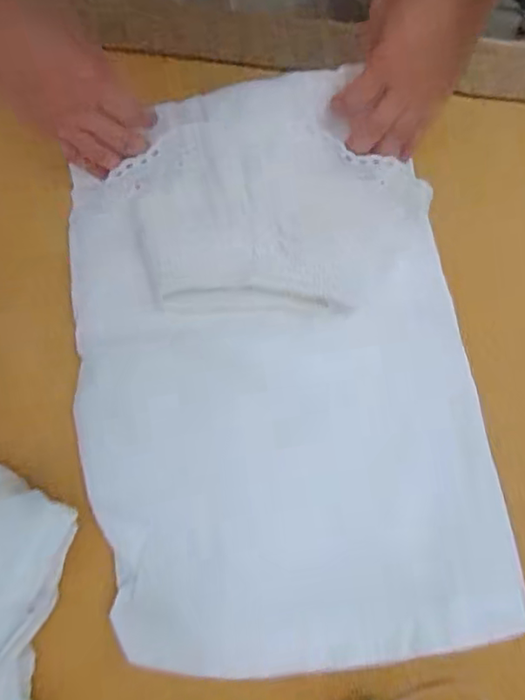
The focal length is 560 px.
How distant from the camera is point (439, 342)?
41.2 centimetres

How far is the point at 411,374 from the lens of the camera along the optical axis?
41.0cm

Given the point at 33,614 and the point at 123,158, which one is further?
the point at 123,158

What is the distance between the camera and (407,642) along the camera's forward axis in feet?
1.14

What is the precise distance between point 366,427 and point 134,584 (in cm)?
19.0

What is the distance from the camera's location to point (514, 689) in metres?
0.38

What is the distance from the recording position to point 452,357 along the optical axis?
40.8 centimetres

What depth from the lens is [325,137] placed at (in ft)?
1.39

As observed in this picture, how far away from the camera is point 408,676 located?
38.4 cm

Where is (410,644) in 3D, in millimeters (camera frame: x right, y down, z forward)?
(92, 182, 346)

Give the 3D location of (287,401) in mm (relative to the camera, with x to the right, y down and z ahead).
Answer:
(19, 37, 407)

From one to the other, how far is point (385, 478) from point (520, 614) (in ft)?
0.38

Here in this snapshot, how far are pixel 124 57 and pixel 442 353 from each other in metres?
0.38

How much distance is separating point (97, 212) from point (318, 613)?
1.087 ft

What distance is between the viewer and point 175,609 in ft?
1.22

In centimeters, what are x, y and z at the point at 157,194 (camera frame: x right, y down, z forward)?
(-7.9, -11.9, 43.3)

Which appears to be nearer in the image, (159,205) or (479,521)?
(479,521)

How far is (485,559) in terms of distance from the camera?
35.8 centimetres

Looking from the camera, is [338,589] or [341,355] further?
[341,355]

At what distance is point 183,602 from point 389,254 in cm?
28.4

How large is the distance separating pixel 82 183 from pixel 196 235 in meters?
0.11
